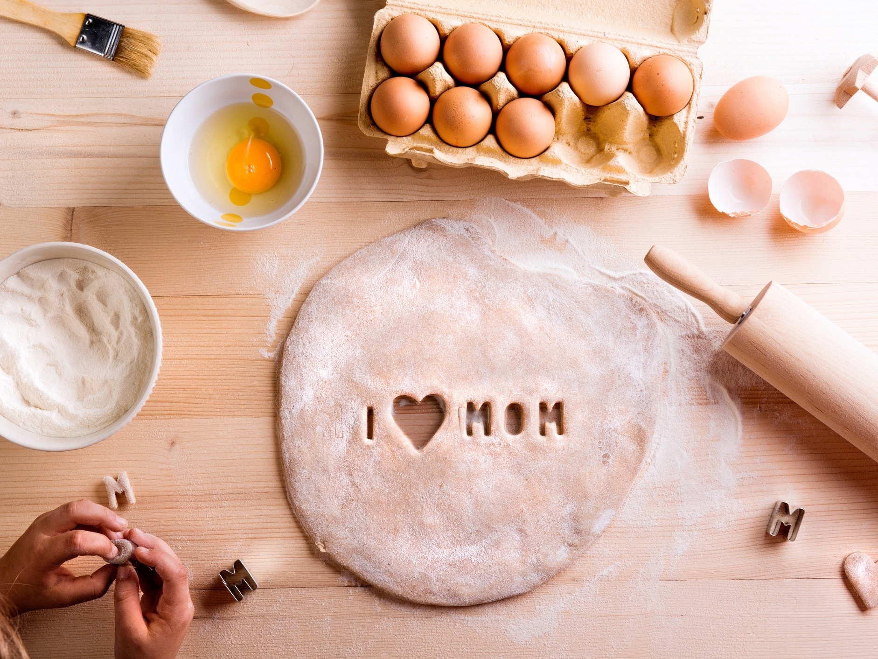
Prompt: What distance is the white ceramic bowl seen at 211,104 from the camera at?
Response: Approximately 49.5cm.

Prompt: Could you estimate how far the broken eggshell half seen at 812,201 is from the camera?
Response: It's about 54.0cm away.

Prompt: distance from the small white bowl with yellow dots seen at 242,153 to the single brown egg on table seen at 751,108?
Response: The distance is about 36.8cm.

Prompt: Looking at this photo, what's the depth of the single brown egg on table seen at 751,108?
Response: The single brown egg on table seen at 751,108 sits about 51.6cm away.

Prompt: Could you estimate how far the surface at 741,242 is from the camera?
Response: 54.4cm from the camera.

Prompt: Looking at this photo, what's the depth of the small white bowl with yellow dots seen at 242,153?
Response: It's 50.6cm away.

